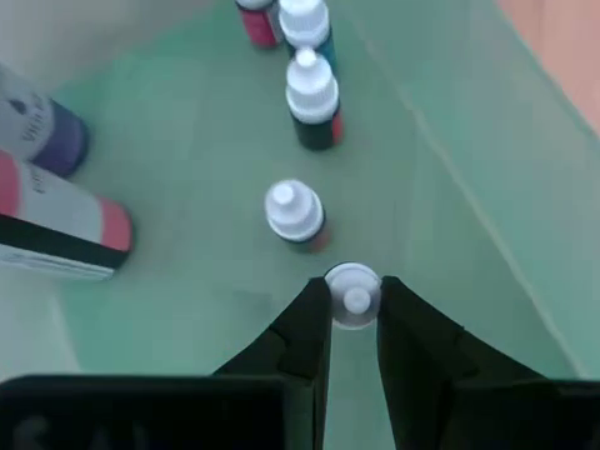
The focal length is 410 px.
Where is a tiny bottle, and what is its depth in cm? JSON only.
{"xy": [310, 93], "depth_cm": 12.8}
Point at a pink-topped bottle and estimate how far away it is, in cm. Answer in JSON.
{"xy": [0, 213], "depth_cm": 10.5}
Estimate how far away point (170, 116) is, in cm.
18.2
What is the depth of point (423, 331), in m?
0.07
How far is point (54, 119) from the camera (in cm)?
15.5
